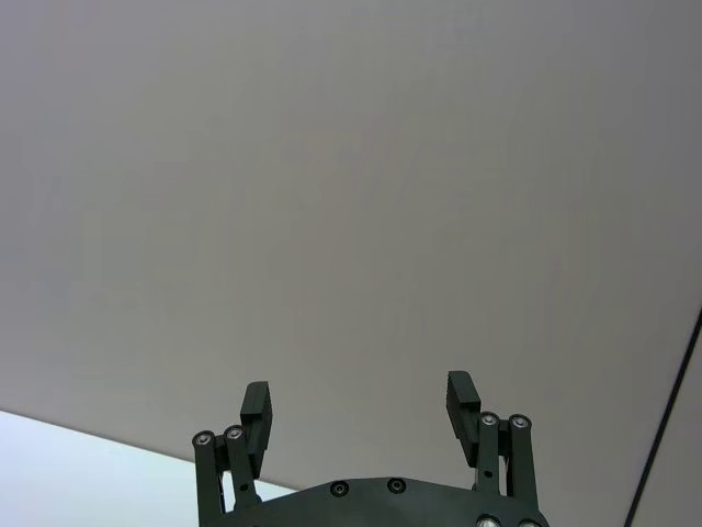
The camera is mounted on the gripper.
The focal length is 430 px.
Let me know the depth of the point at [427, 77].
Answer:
roughly 260 millimetres
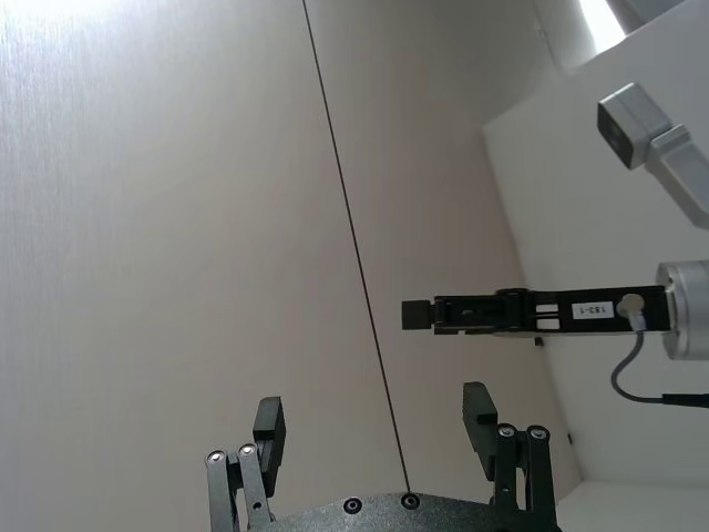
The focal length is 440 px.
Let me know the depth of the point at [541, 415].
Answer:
roughly 732 millimetres
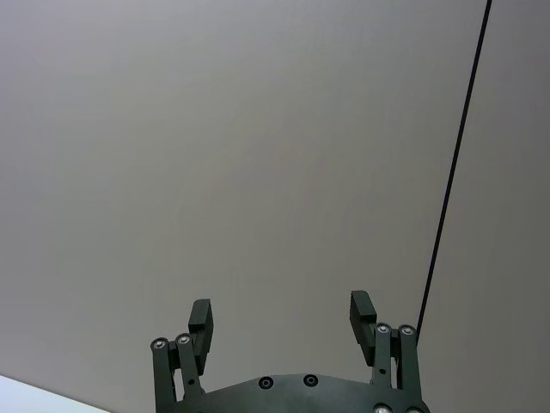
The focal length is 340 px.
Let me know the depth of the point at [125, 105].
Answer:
roughly 404 millimetres
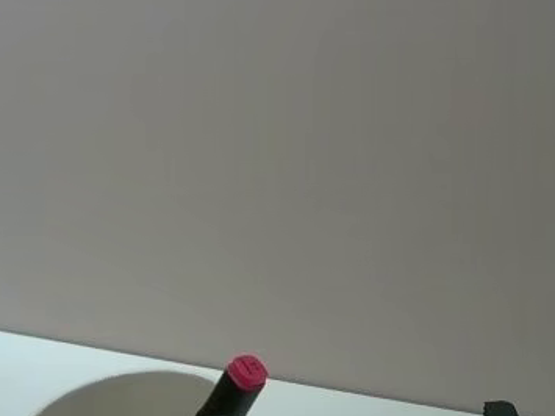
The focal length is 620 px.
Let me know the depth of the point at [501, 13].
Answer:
roughly 353 millimetres
